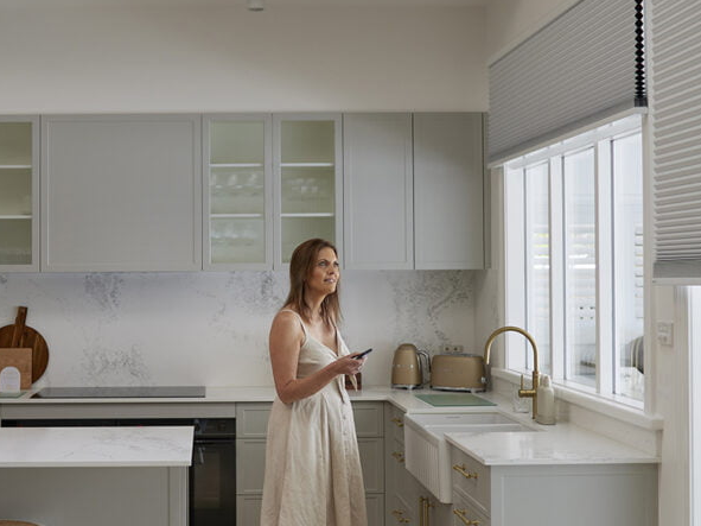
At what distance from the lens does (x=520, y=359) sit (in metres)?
5.06

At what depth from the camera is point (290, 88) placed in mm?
5422

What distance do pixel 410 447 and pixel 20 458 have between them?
6.04 ft

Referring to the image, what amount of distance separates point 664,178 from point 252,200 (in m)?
2.67

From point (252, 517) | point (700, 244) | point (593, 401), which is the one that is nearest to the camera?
point (700, 244)

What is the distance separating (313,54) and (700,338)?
3064 mm

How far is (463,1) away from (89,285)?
2.58 m

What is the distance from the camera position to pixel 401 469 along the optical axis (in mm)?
4899

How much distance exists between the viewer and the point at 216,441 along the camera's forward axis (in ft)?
16.7

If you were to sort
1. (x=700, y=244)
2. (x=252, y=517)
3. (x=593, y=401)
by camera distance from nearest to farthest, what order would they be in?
(x=700, y=244)
(x=593, y=401)
(x=252, y=517)

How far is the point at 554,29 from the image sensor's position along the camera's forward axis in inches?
164

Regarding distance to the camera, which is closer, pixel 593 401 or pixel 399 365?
pixel 593 401

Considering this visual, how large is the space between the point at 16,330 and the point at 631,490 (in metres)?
3.62

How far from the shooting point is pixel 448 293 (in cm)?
571

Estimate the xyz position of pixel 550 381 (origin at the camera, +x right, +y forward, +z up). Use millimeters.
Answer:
(834, 4110, -494)

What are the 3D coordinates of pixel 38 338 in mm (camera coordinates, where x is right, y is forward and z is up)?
(-1743, 5529, -425)

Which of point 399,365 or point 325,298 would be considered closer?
point 325,298

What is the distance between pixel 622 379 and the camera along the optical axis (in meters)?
3.85

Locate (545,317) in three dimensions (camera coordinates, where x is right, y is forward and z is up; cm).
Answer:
(94, 478, -26)

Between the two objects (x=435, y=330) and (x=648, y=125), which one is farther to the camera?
(x=435, y=330)

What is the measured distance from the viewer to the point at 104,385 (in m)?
5.56

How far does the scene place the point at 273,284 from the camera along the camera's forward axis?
5653 millimetres

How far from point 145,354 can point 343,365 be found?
7.69 feet
